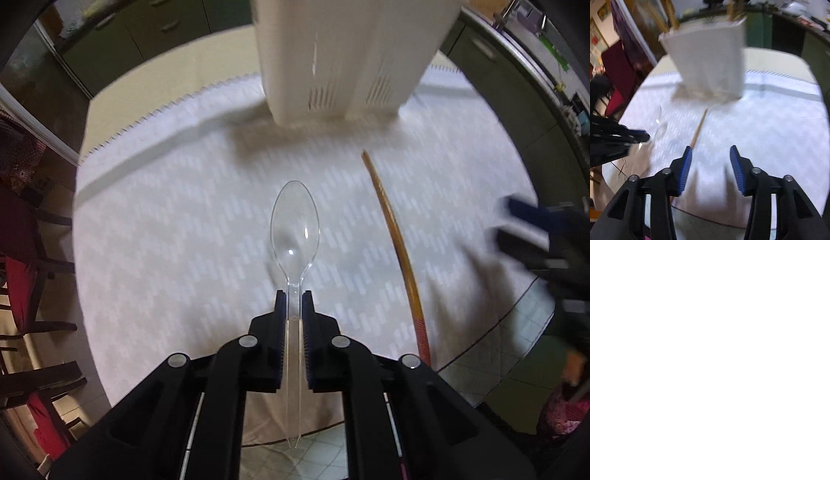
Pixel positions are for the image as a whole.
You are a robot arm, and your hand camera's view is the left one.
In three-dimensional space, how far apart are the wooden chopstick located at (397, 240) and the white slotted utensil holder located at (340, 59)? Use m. 0.137
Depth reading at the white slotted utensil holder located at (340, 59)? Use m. 0.109
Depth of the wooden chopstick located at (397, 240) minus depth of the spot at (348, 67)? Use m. 0.044
